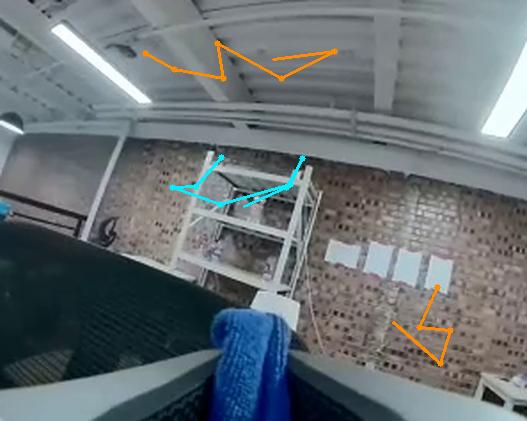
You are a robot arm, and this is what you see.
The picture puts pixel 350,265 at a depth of 2.41 meters.
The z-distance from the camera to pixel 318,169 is 2.79 meters.
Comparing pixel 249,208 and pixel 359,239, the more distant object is pixel 249,208.
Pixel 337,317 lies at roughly 2.32 meters from the camera.
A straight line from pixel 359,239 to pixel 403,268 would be 0.49 meters long.
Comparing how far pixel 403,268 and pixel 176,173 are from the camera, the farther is pixel 176,173.
